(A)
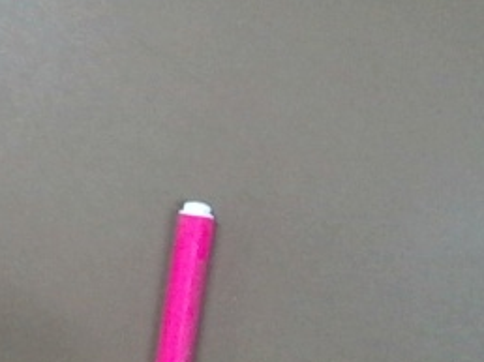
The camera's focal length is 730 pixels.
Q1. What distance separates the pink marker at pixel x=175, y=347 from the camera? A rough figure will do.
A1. 31 centimetres

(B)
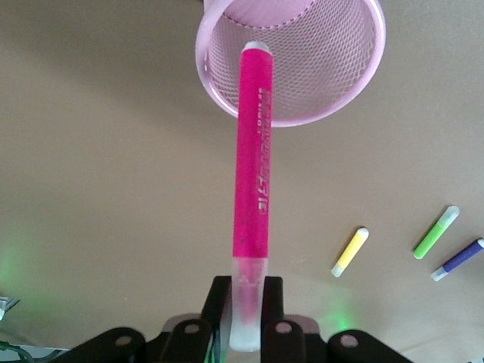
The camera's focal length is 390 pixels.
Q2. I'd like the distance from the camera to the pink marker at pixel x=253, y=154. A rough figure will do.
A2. 16 centimetres

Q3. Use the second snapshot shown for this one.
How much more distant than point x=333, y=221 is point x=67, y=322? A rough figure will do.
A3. 17 centimetres

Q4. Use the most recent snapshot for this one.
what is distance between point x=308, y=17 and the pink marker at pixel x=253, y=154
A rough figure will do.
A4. 14 centimetres

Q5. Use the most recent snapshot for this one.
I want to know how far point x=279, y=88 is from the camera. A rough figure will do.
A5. 23 centimetres

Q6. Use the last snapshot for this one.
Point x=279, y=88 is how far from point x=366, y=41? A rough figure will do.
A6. 6 centimetres

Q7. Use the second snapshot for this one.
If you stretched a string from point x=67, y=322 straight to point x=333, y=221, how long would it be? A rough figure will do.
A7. 48 centimetres

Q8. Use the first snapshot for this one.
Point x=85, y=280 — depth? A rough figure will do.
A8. 33 centimetres

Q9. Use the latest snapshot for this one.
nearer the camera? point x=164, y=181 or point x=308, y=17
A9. point x=308, y=17

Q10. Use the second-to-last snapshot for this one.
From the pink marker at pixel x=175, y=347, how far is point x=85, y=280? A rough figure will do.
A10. 5 centimetres

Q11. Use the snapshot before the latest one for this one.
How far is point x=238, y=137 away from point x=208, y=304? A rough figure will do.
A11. 8 centimetres

